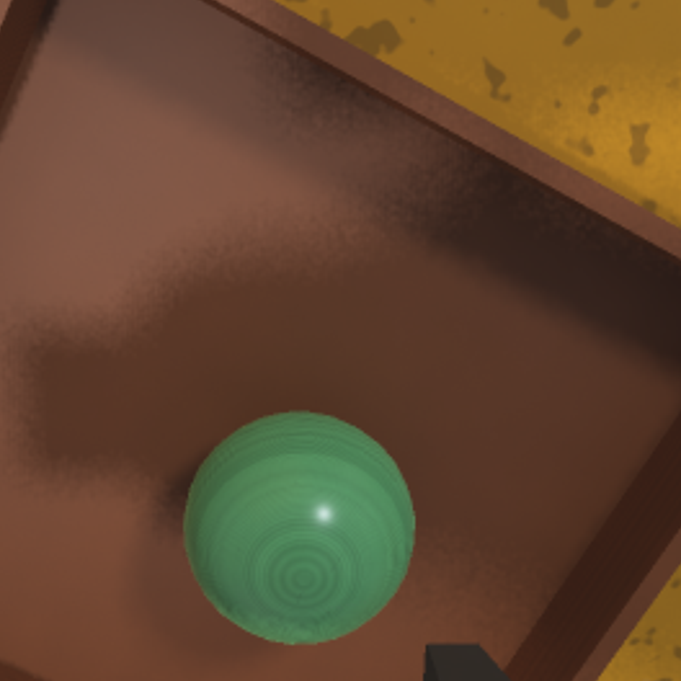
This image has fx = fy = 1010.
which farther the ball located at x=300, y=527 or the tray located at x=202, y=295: The tray.
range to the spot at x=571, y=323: 8 inches.
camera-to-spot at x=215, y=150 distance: 8 inches.
